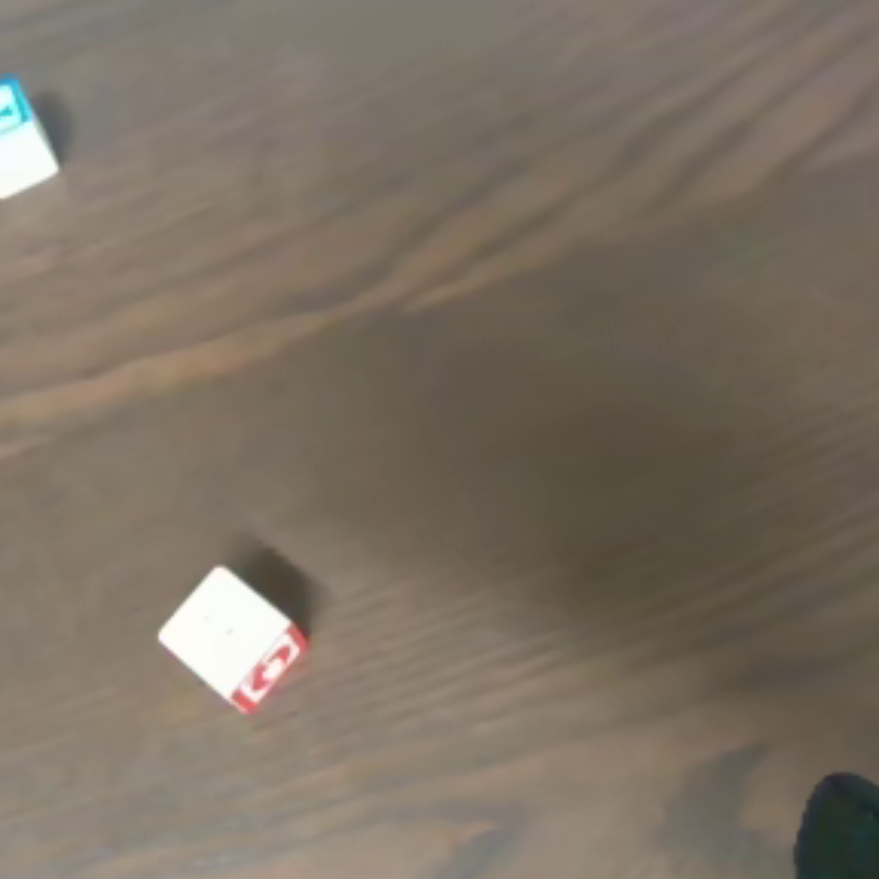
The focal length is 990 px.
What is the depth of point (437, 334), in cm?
35.9
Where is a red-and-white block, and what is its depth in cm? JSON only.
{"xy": [227, 636], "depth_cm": 29.9}
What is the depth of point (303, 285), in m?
0.38
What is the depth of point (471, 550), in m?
0.33
